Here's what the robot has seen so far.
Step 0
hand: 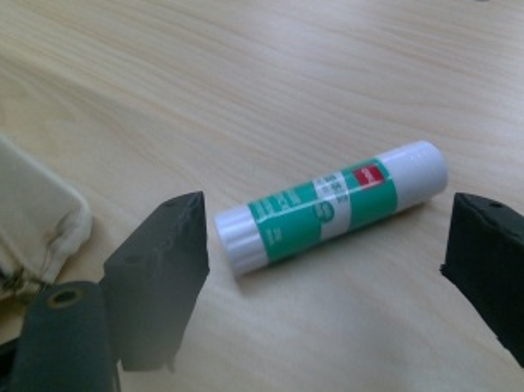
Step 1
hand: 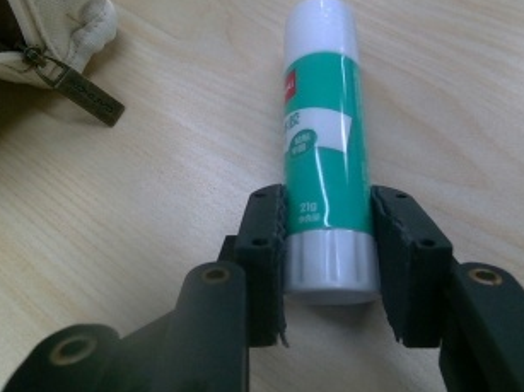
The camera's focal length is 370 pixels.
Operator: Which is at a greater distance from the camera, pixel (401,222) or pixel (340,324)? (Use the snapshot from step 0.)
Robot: Pixel (401,222), I'd say.
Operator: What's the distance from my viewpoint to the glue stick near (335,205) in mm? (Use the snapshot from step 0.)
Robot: Depth: 142 mm.
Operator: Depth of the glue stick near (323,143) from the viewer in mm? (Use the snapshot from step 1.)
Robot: 91 mm.
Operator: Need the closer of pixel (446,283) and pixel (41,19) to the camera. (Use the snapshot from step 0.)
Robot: Pixel (446,283) is the nearer one.
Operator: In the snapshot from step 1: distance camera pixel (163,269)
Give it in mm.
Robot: Estimated at 114 mm.
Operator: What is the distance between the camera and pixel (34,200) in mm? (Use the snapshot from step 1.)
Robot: Somewhere near 127 mm.
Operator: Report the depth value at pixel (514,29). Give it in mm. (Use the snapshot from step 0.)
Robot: The depth is 232 mm.
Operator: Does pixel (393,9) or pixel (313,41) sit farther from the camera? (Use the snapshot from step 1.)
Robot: Looks like pixel (393,9).
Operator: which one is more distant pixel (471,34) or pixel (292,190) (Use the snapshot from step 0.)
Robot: The more distant is pixel (471,34).
